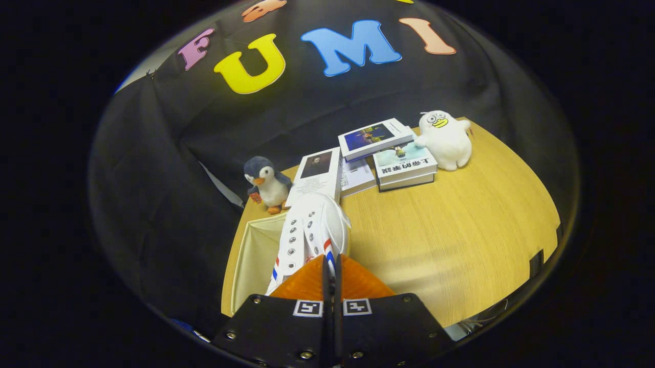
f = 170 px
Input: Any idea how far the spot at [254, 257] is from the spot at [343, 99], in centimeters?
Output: It's about 74.2 centimeters.
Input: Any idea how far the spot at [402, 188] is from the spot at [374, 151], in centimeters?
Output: It's about 15.7 centimeters.
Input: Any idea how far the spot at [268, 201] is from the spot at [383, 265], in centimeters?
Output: It's about 43.4 centimeters.
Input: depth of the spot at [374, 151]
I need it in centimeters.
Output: Approximately 49.5 centimeters.
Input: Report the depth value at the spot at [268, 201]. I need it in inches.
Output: Estimated at 22.1 inches.
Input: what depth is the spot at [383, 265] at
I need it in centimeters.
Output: Estimated at 32.9 centimeters.
